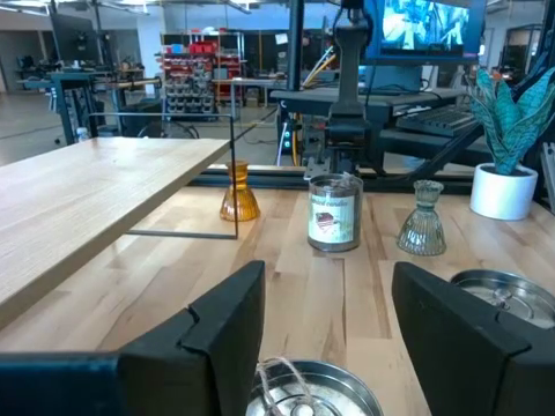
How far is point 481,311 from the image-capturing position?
0.235 ft

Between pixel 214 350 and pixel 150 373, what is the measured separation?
0.022 m

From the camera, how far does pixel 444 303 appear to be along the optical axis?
76mm

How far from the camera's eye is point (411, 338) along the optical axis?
0.300 feet

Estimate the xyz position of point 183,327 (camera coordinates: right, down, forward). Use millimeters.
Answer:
(-17, 21, 67)

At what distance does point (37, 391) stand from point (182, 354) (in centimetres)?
2.3

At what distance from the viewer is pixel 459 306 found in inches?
2.90

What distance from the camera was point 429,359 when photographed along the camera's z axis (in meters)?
0.082

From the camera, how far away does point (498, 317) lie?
0.069m

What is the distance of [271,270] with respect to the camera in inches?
13.30

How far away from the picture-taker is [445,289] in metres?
0.083

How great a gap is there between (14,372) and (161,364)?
0.045 feet

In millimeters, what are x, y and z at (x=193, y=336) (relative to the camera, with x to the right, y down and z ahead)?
(-14, 22, 64)

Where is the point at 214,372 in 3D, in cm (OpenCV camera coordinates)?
(-1.0, 2.7, 6.2)

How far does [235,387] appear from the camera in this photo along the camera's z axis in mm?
75
